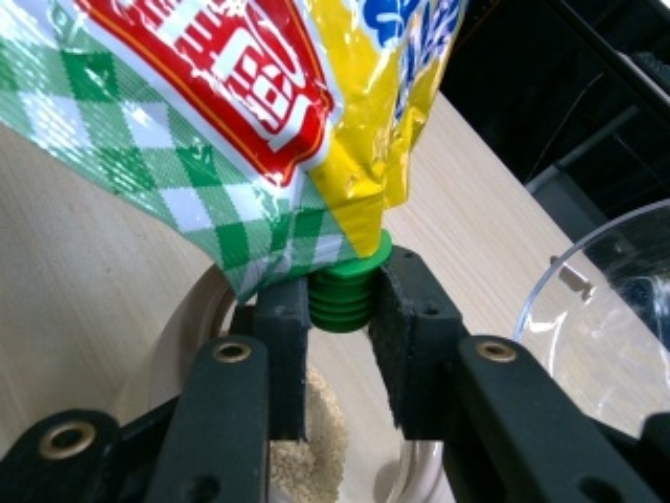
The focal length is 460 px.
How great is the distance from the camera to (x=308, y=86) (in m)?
0.067

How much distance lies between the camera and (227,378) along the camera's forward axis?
0.063 metres

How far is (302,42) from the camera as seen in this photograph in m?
0.065

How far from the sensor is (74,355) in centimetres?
16.4

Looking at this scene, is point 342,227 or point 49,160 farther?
point 49,160

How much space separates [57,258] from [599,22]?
1842 millimetres

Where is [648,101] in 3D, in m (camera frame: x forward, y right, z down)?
(1.233, 0.803, -0.386)

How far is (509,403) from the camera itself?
62 mm

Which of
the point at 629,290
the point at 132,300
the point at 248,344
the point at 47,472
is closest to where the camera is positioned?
the point at 47,472

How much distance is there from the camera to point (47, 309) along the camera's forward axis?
0.548 ft

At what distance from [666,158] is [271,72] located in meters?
2.005

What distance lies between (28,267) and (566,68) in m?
1.934

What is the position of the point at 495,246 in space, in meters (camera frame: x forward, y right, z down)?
(0.423, 0.143, -0.005)

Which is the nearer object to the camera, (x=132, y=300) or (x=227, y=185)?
(x=227, y=185)

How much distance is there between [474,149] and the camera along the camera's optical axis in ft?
1.770

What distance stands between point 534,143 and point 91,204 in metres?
1.912

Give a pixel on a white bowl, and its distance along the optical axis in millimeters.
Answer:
[375,434], 225 millimeters

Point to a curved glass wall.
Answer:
(652, 294)

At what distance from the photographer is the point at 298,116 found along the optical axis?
6.7 cm
